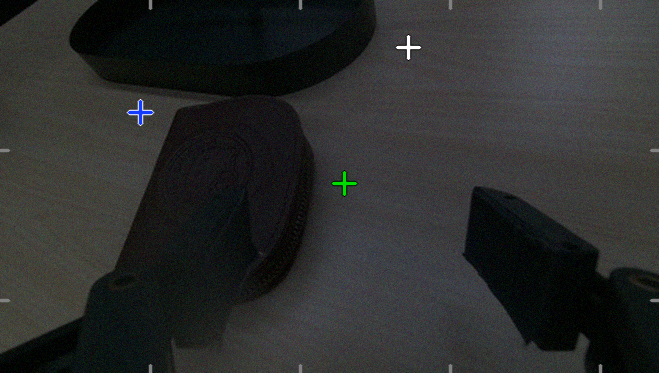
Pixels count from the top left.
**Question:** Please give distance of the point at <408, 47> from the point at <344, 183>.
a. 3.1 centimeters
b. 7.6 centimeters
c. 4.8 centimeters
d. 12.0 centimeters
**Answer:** d

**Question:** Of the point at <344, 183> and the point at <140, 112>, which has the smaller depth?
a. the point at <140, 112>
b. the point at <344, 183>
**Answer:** b

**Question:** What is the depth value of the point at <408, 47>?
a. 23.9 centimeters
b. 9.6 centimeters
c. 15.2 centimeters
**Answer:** a

